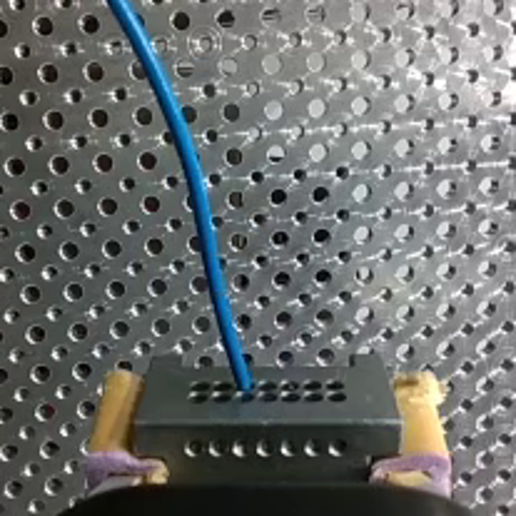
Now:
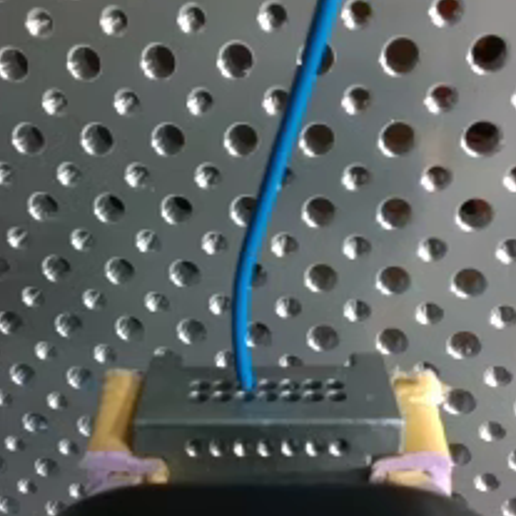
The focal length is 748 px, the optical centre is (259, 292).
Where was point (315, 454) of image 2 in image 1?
moved
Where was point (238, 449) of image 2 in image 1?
moved
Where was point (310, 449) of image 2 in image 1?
moved
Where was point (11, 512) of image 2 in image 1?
out of view
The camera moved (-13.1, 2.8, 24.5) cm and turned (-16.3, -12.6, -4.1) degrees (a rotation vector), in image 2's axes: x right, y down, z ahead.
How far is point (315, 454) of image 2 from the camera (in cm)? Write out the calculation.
Match in image 1: it moved, so can't triangulate
Depth by eye: about 9.8 cm
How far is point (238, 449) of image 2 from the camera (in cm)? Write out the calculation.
Match in image 1: it moved, so can't triangulate
Depth by eye: about 9.8 cm
